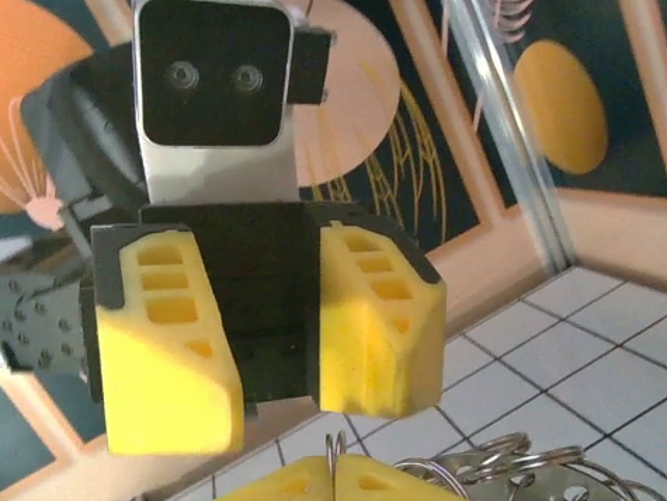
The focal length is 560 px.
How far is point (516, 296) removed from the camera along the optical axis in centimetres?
83.8

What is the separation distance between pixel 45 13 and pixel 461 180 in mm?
580

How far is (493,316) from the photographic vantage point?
0.796 m

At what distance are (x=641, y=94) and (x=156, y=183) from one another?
22.73 inches

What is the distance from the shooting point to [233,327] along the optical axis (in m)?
0.180

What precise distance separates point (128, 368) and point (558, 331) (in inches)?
26.33

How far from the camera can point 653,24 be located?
535 mm

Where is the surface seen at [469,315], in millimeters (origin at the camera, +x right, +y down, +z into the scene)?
(210, 100, 857)

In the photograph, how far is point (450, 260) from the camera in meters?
0.842

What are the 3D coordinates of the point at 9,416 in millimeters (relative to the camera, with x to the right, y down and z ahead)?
(-440, 224, 726)

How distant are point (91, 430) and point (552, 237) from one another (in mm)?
731

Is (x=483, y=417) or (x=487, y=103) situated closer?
(x=483, y=417)

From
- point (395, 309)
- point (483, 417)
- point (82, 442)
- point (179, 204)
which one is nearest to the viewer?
point (395, 309)

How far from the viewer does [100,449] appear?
0.761 m

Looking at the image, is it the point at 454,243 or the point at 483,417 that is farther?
the point at 454,243

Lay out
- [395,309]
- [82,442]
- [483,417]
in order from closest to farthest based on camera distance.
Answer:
[395,309], [483,417], [82,442]

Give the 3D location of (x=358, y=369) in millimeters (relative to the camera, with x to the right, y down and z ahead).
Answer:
(6, 30, 138)

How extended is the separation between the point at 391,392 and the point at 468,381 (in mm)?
599

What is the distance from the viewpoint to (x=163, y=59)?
15.3 cm

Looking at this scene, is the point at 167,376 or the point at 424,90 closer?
the point at 167,376

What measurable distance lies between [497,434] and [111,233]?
0.521 metres

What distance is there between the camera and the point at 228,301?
178 mm

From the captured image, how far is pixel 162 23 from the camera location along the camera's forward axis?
148 mm
